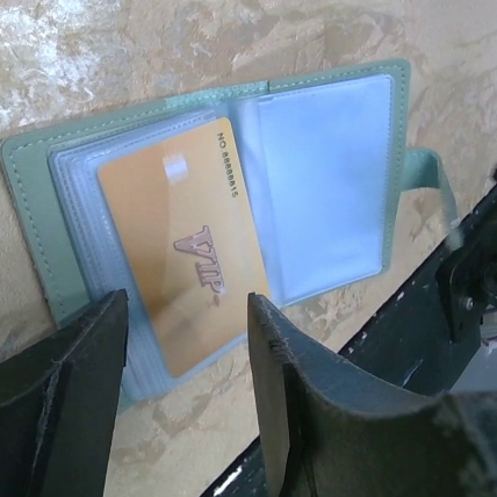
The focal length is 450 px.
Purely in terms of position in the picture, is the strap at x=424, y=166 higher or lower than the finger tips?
higher
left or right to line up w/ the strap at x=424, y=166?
right
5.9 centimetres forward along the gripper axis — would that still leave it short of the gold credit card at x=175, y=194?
no
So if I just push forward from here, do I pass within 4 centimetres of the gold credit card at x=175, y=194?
yes
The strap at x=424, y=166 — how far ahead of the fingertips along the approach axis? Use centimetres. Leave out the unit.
14.0
